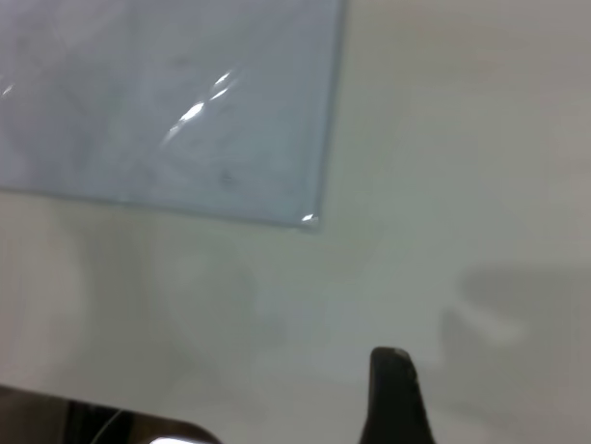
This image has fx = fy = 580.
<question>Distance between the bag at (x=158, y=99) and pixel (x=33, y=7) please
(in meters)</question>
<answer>about 0.14 m</answer>
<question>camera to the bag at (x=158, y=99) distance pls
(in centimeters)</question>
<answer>about 46 cm</answer>
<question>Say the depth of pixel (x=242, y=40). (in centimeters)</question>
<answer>about 45 cm</answer>
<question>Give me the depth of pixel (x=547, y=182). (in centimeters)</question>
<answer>about 39 cm</answer>
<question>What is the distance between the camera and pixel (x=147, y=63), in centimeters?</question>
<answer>about 46 cm</answer>
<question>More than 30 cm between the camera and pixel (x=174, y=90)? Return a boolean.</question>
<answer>true</answer>
